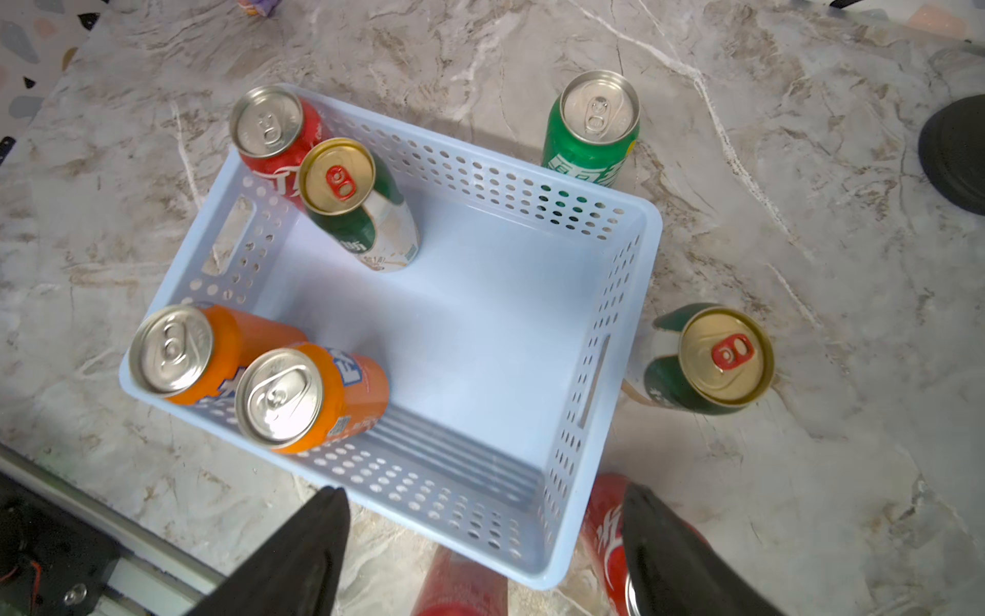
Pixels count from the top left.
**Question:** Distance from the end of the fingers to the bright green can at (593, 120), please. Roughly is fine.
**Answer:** 23 cm from the fingertips.

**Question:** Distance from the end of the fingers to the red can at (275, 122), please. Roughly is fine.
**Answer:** 28 cm from the fingertips.

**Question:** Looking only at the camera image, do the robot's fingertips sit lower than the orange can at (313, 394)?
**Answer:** Yes.

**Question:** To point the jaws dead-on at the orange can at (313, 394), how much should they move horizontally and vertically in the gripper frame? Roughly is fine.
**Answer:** To line the gripper up with the orange can at (313, 394) in its own frame, it should move 11 cm left and 5 cm down.

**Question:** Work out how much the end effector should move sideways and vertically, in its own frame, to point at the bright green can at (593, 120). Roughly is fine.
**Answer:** It's 7 cm right and 9 cm up in the gripper's frame.

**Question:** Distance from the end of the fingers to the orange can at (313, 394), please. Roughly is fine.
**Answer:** 15 cm from the fingertips.

